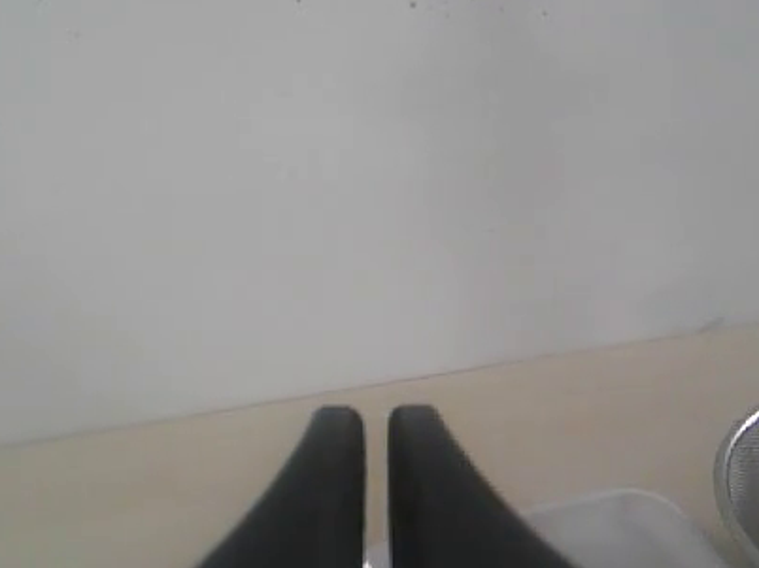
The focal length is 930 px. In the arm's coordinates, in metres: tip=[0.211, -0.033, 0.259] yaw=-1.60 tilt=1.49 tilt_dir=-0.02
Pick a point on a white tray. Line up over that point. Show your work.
White tray: pixel (629, 536)
Spot straight below the gripper: below the picture
Offset right in the picture ≈ 0.113 m
Offset up in the picture ≈ 0.292 m
Picture right, in the arm's axes = (cos(yaw), sin(yaw)) = (cos(-1.60), sin(-1.60)) = (-0.029, -1.000)
Picture up, in the arm's axes = (-sin(yaw), cos(yaw)) = (1.000, -0.029)
Move = offset right × picture right + offset up × picture up = 0.113 × (-0.029, -1.000) + 0.292 × (1.000, -0.029) = (0.289, -0.121) m
New position = tip + move = (0.211, -0.033) + (0.289, -0.121) = (0.500, -0.154) m
Distance to move = √(0.289² + (-0.121)²) = 0.313 m
Lined up before moving (within 0.02 m)? 0.313 ≥ 0.02, so no
